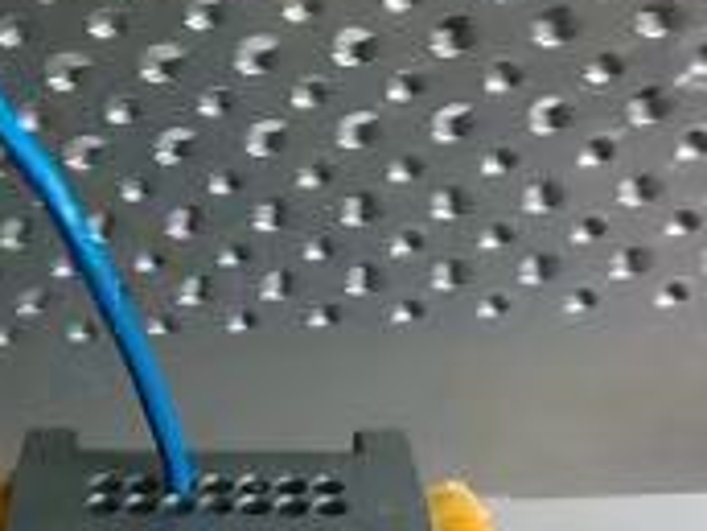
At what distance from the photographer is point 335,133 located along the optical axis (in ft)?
0.89

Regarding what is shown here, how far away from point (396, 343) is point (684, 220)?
71mm

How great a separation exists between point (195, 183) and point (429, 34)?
61 mm

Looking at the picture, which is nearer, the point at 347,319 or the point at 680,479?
the point at 347,319

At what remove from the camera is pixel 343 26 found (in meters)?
0.26

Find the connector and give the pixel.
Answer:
(211, 508)

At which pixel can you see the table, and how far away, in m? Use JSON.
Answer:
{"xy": [598, 117], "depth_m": 0.271}

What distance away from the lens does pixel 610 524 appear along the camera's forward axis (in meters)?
0.38

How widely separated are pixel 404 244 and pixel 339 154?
0.100 ft

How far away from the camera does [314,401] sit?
31.7cm

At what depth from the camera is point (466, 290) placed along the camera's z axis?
297 millimetres

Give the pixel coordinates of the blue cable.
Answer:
(6, 117)

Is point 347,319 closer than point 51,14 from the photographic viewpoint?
No

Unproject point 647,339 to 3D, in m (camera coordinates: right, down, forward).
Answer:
(0.070, 0.018, 0.308)

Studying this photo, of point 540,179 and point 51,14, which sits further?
point 540,179

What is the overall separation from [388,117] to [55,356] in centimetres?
10.4

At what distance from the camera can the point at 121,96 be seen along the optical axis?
26.3 centimetres

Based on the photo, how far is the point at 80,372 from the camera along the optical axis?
308mm

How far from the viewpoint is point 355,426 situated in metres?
0.32

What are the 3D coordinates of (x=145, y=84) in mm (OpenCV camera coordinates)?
(-44, -38, 261)
